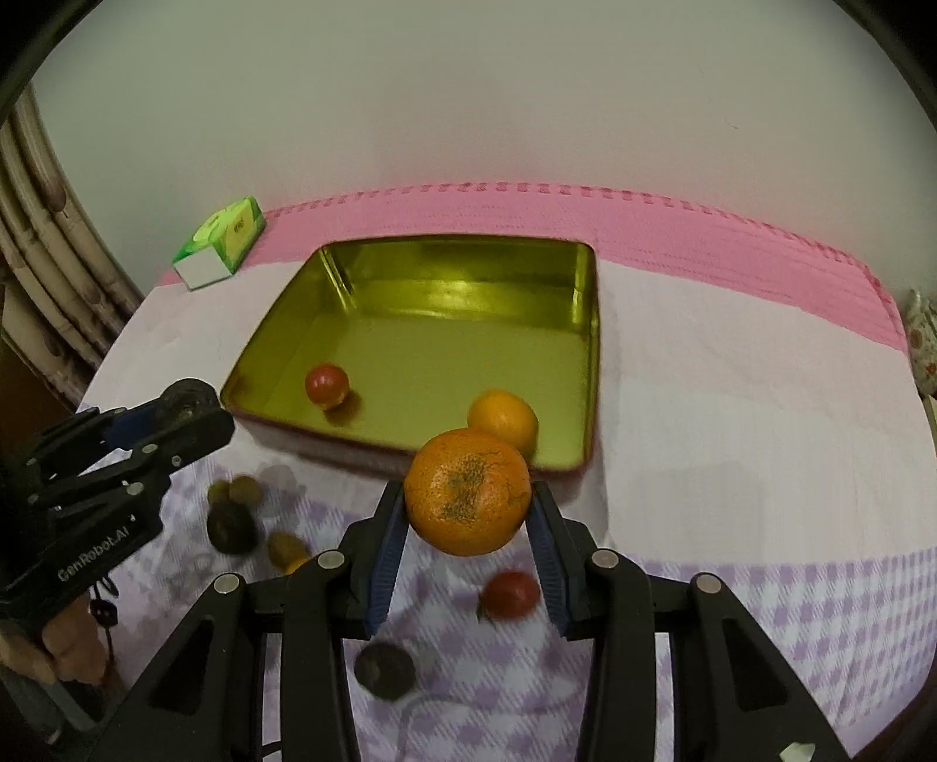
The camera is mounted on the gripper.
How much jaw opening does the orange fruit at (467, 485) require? About 3.8 cm, judging by the image.
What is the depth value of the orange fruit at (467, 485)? Roughly 10.2 cm from the viewpoint.
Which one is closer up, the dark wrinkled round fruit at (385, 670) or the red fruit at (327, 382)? Going with the dark wrinkled round fruit.
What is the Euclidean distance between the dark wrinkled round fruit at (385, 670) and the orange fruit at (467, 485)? Straight line: 11.7 cm.
